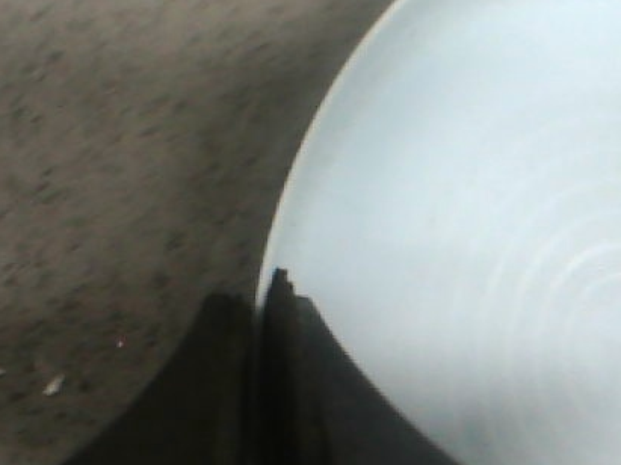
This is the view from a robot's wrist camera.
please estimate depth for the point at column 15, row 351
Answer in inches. 6.8 in
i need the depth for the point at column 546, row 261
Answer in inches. 7.1 in
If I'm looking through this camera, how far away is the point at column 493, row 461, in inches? 6.9 in
